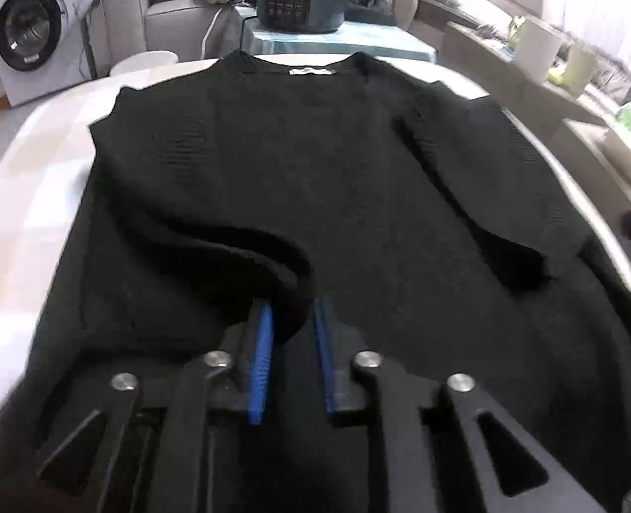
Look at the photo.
the spot at (407,382) distance from the black knit sweater at (352,167) (cm)	21.1
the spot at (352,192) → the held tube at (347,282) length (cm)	Can't see any held tube.
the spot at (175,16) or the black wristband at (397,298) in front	Not found.
